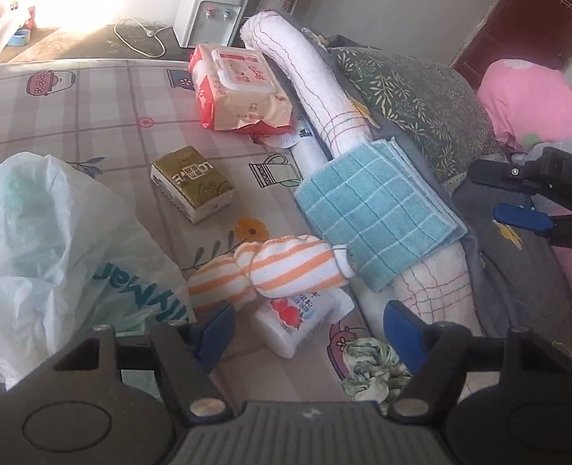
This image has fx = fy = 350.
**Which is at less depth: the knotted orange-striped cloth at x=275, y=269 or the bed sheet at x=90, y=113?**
Looking at the knotted orange-striped cloth at x=275, y=269 and the bed sheet at x=90, y=113, the camera sits closer to the knotted orange-striped cloth.

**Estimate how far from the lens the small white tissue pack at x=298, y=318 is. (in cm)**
The depth of the small white tissue pack at x=298, y=318 is 26.3 cm.

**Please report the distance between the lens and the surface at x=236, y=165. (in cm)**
Seen from the camera, the surface at x=236, y=165 lies at a depth of 41.2 cm.

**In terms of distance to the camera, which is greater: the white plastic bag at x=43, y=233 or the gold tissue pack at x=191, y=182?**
For the white plastic bag at x=43, y=233 versus the gold tissue pack at x=191, y=182, the deeper object is the gold tissue pack.

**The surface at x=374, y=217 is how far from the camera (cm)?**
The range from the camera to the surface at x=374, y=217 is 36.3 cm.

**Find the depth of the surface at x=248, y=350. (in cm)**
In camera coordinates, the surface at x=248, y=350 has a depth of 28.5 cm.

